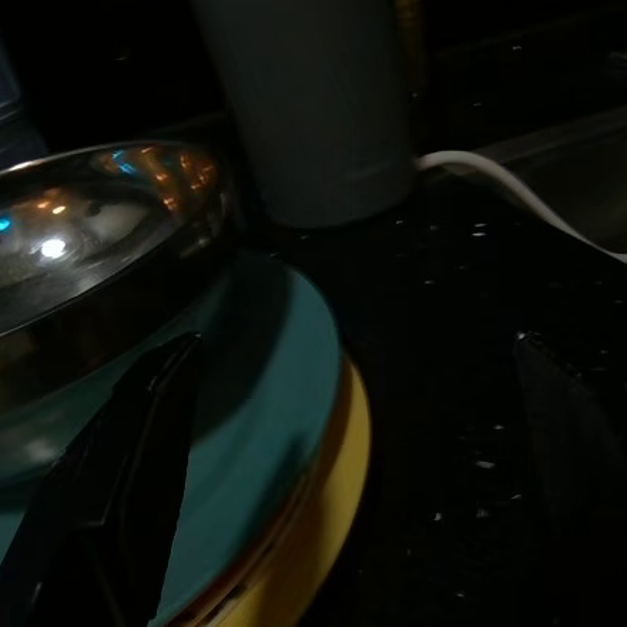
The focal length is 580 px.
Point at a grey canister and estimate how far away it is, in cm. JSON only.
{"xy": [298, 34], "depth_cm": 31.6}
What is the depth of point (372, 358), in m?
0.240
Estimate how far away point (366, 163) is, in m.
0.357
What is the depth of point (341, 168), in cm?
35.5
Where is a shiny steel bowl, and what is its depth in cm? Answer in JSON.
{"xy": [7, 288], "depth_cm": 23.5}
